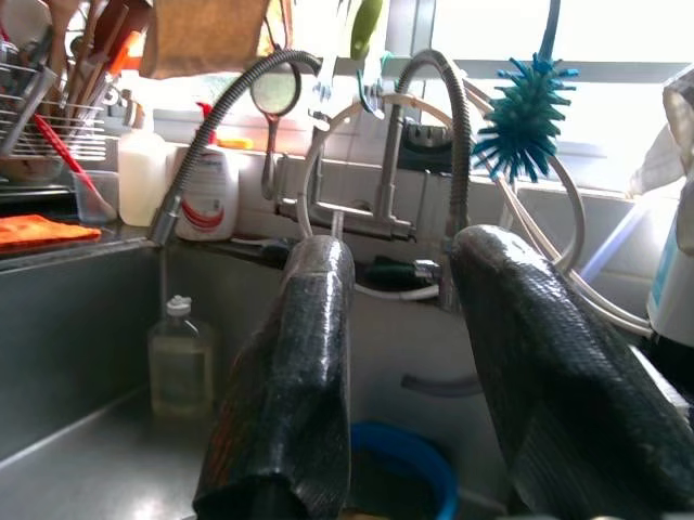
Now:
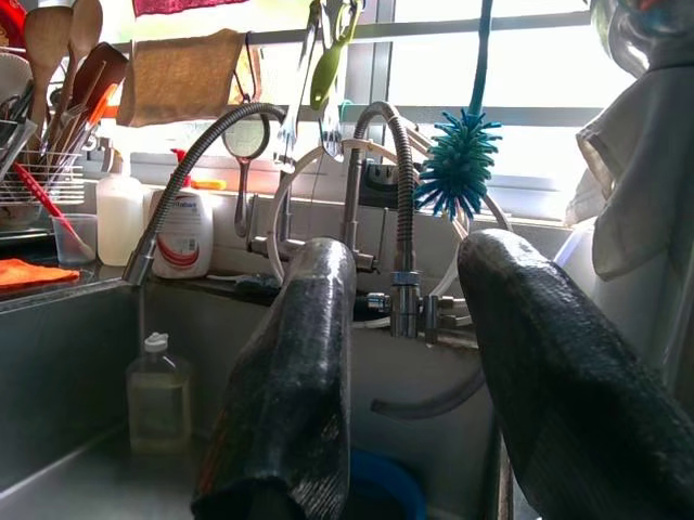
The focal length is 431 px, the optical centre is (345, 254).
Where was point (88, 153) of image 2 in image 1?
[109, 108]
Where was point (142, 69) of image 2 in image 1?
[166, 16]
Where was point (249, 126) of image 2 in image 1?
[279, 80]
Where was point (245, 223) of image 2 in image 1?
[272, 185]
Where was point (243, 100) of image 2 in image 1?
[274, 50]
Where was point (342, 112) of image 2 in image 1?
[383, 64]
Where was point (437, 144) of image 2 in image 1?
[502, 95]
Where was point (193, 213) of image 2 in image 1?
[218, 173]
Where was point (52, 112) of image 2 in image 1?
[72, 61]
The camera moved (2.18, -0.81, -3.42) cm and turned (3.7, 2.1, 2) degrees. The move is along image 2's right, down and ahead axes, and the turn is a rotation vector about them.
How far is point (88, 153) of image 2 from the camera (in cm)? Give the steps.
In image 1: (109, 108)
Lens distortion: small
Corrected for the turn = (109, 108) rotated by (-3.7, -2.1, -2) degrees = (88, 144)
Disparity in y = 144 - 153 = -9 px, too small to triangulate
Depth ≈ 74.1 cm
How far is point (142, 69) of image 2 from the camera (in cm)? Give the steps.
In image 1: (166, 16)
Lens distortion: small
Corrected for the turn = (166, 16) rotated by (-3.7, -2.1, -2) degrees = (146, 54)
Disparity in y = 54 - 69 = -15 px
Pixels from centre = 54 - 254 = -200 px
Depth = (focal length × move down - pixels from centre × move ahead) / disparity = (431 × (-0.81) - (-200) × (-3.42)) / (-15) = (-349.11 - 684) / (-15) = -1033.11 / (-15) = 68.9 cm
